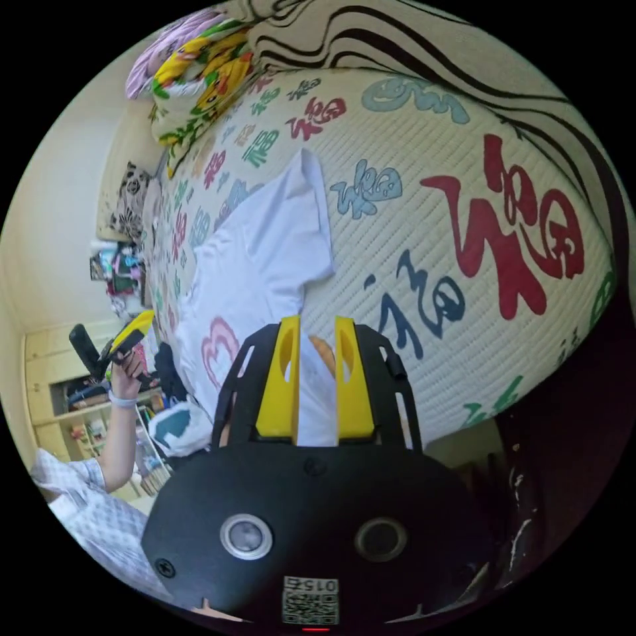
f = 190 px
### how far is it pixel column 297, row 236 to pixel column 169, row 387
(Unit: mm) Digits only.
920

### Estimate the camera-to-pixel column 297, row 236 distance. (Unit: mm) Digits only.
228

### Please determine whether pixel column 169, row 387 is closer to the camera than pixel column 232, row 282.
No

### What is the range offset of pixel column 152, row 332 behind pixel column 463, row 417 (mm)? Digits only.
1065

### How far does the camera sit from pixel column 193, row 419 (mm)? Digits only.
589

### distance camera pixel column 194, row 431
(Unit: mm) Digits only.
574

